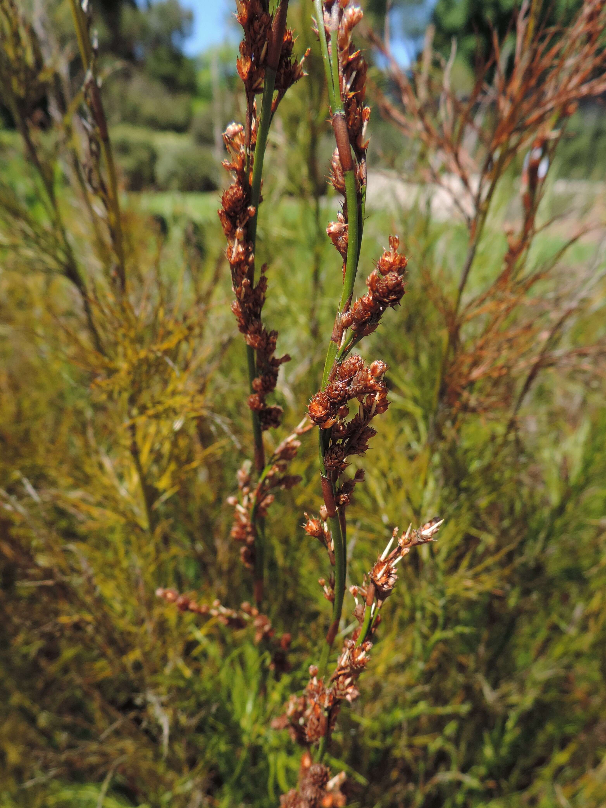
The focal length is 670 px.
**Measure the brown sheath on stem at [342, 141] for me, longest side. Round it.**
2 cm

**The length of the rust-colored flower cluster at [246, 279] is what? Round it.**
11 cm

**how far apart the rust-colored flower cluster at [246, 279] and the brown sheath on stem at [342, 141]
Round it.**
6 cm

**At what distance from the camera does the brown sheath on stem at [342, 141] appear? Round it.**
20 cm

